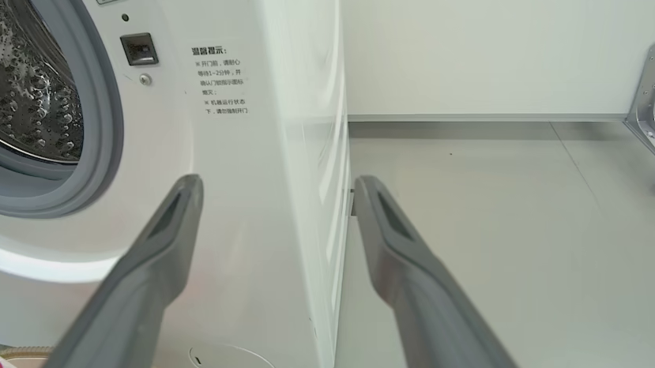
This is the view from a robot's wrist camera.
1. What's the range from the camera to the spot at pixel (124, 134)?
Roughly 29.9 cm
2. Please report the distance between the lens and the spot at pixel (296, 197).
Roughly 30.7 cm
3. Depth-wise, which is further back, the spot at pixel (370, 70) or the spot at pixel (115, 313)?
The spot at pixel (370, 70)
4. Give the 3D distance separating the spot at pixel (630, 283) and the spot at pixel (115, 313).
Roughly 81.8 cm
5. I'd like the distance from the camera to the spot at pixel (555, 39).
Roughly 85.0 cm
